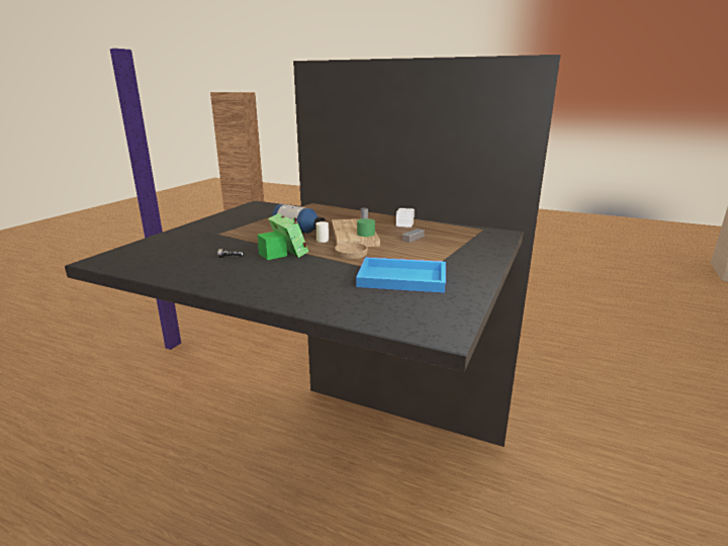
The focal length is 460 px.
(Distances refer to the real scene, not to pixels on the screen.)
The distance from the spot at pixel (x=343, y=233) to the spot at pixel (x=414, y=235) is 17 cm.
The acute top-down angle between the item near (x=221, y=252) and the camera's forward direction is 83 degrees.
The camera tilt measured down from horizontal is 22 degrees.
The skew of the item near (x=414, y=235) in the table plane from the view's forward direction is 41 degrees.
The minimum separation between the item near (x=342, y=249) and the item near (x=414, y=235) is 11 cm.
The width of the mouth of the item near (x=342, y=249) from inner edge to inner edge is 7 cm.
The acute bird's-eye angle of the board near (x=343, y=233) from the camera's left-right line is 82 degrees.
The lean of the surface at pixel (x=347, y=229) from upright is 90 degrees.
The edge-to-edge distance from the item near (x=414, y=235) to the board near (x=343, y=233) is 6 cm.
